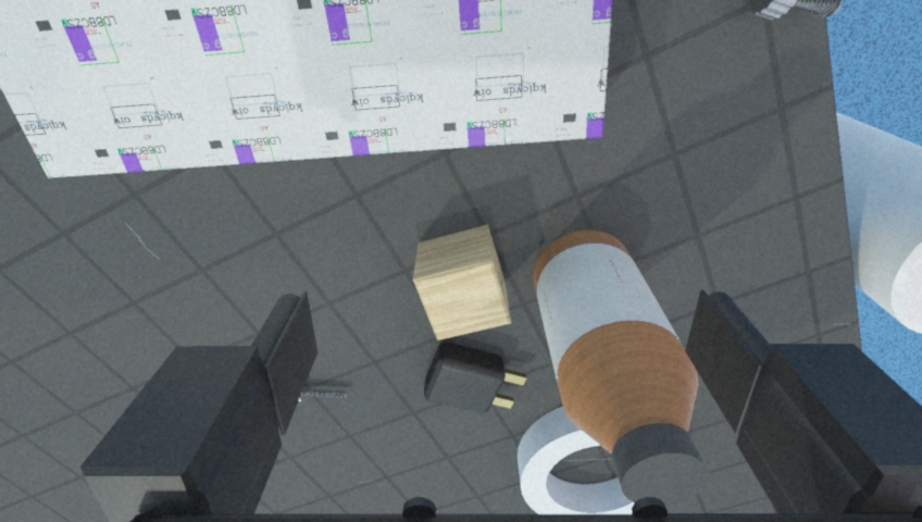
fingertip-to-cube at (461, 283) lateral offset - 1.1 cm left.
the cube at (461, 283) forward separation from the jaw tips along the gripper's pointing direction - 10.2 cm.
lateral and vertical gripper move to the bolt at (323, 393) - 10.3 cm left / 15.6 cm down.
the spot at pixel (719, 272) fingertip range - 21.2 cm.
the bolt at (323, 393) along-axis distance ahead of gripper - 13.9 cm.
